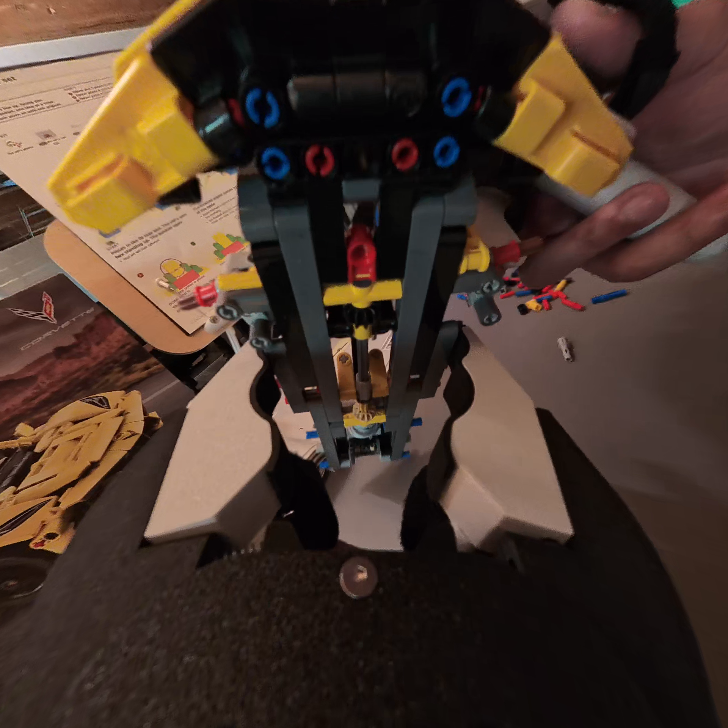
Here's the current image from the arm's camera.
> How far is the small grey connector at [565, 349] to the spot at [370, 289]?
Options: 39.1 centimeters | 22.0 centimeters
22.0 centimeters
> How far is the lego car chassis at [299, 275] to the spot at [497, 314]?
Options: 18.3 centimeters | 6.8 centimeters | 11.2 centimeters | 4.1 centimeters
6.8 centimeters
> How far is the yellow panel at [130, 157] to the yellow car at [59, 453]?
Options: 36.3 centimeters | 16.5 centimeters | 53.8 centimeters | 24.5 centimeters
36.3 centimeters
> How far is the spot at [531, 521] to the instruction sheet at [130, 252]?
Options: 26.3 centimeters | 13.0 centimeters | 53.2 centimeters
53.2 centimeters
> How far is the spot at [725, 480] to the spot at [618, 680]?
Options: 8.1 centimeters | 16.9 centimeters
16.9 centimeters
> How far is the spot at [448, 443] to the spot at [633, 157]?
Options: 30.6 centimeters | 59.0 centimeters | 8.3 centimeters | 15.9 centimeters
15.9 centimeters
